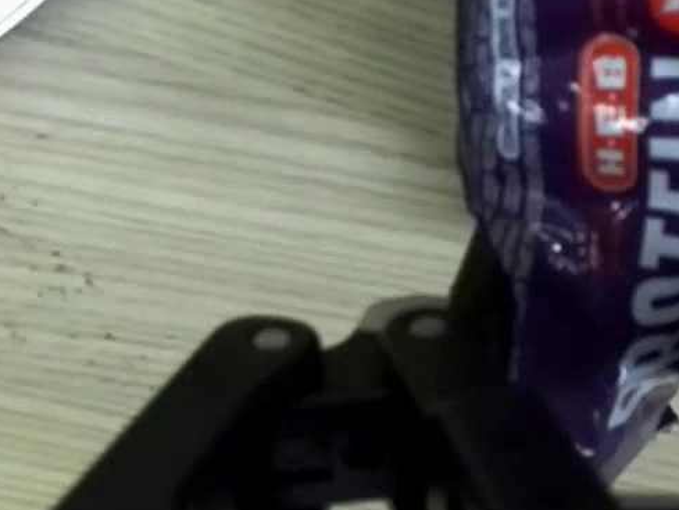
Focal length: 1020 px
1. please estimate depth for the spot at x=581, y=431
10.0 cm
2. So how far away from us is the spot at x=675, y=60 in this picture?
11.2 cm
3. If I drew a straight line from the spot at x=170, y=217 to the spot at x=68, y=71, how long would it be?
3.6 cm
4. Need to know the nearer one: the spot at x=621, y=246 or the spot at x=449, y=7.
the spot at x=621, y=246
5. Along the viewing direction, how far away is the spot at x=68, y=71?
19.4 cm
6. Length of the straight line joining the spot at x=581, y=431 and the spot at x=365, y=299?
12.5 cm
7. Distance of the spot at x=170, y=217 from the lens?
21.1 cm
